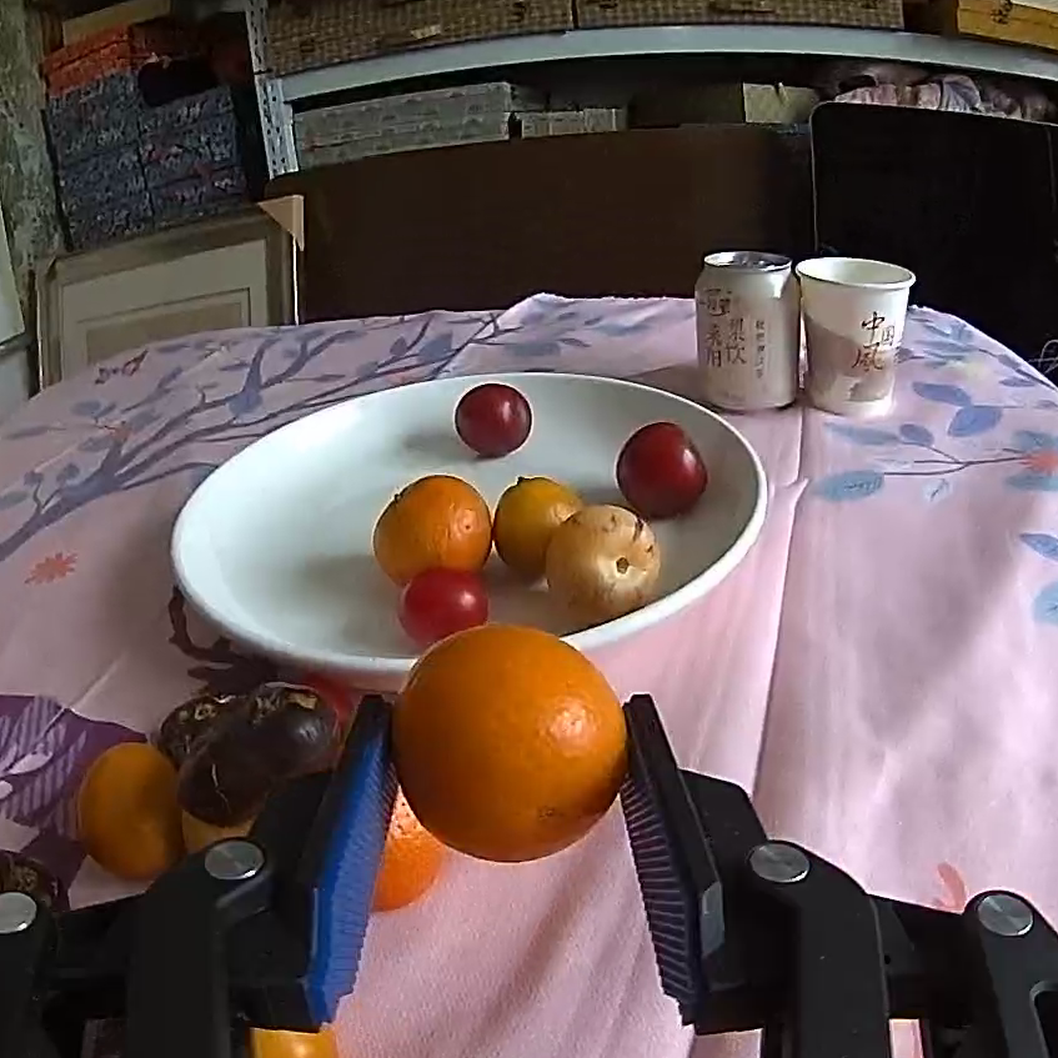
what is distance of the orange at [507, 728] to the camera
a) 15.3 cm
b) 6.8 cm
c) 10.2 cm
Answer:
c
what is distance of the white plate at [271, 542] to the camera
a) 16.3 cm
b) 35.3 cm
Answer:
b
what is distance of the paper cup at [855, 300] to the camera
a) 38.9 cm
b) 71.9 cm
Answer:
a
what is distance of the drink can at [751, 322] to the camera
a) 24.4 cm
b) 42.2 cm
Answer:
b
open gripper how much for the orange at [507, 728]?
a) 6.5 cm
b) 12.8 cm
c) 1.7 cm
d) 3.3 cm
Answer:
d
